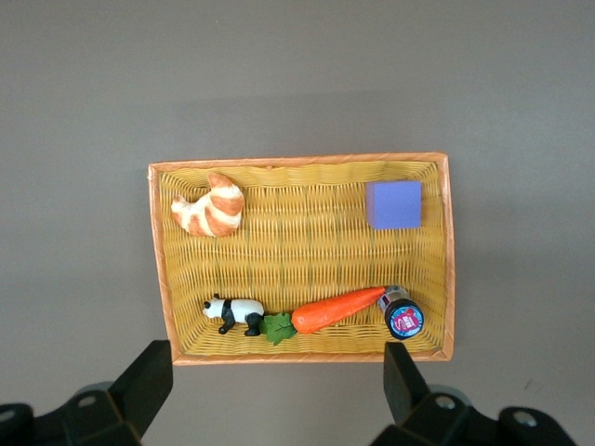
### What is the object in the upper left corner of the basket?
A toy croissant.

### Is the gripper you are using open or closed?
The gripper is open, with its two black fingers spread apart.

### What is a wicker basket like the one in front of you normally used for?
It is normally used for holding or carrying things such as food or small items.

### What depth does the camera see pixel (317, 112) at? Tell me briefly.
Roughly 52.3 centimetres.

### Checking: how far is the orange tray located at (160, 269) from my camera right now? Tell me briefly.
49.1 centimetres, roughly.

